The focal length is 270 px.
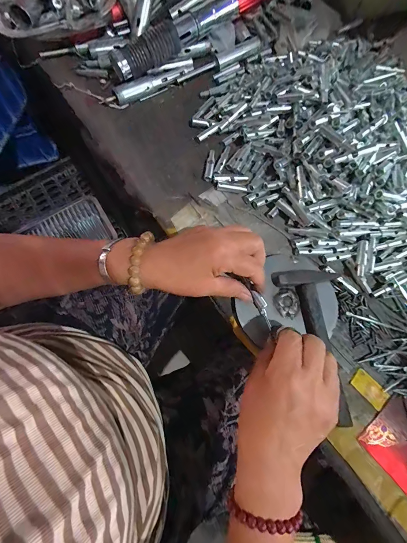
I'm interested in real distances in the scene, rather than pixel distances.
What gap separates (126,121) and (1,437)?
42.0 cm

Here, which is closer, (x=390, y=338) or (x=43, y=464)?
(x=43, y=464)

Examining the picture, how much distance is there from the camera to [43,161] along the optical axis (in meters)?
0.875

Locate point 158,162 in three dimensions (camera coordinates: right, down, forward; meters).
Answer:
(-0.067, -0.162, 0.397)

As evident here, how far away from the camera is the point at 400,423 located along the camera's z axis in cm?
30.1

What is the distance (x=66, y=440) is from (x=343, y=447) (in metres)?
0.286

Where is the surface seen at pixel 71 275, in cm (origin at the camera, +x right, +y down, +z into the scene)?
(-14.6, 0.5, 29.4)

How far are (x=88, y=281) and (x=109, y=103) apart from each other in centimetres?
28.9

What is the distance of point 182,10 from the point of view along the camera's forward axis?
1.345ft

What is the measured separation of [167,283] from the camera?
0.283 meters

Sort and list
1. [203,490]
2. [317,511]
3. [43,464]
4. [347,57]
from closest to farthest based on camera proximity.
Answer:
1. [43,464]
2. [203,490]
3. [347,57]
4. [317,511]

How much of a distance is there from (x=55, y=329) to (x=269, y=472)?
1.109 ft

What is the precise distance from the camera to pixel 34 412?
9.07 inches

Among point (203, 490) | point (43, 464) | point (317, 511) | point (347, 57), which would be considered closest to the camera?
point (43, 464)

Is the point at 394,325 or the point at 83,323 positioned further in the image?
the point at 83,323

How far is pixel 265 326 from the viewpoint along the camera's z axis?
0.319 meters

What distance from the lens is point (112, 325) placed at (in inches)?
16.91

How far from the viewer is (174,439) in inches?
14.72

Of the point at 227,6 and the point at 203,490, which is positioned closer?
the point at 203,490

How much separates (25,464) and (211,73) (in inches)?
21.65

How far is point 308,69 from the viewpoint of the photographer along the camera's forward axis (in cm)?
37.5

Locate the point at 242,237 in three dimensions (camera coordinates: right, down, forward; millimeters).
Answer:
(43, -37, 293)

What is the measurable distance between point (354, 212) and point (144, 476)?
1.403ft
